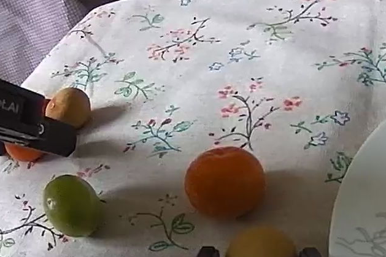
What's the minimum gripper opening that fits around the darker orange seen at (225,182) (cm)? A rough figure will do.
3cm
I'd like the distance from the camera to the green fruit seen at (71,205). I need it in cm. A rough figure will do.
19cm
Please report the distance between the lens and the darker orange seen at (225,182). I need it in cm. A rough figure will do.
18cm
